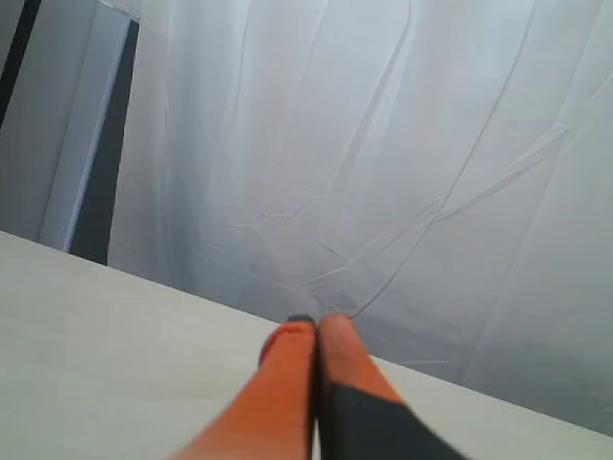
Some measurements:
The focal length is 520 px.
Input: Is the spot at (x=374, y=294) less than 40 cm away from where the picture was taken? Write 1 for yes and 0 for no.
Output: 0
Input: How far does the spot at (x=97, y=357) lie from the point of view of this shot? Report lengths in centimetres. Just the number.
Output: 50.8
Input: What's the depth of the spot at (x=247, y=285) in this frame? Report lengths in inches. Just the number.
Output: 33.1
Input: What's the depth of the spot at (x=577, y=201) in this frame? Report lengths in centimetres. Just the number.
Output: 76.5
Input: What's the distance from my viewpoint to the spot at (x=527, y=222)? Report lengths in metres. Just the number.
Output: 0.780
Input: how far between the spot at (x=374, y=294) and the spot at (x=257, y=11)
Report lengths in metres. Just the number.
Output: 0.460
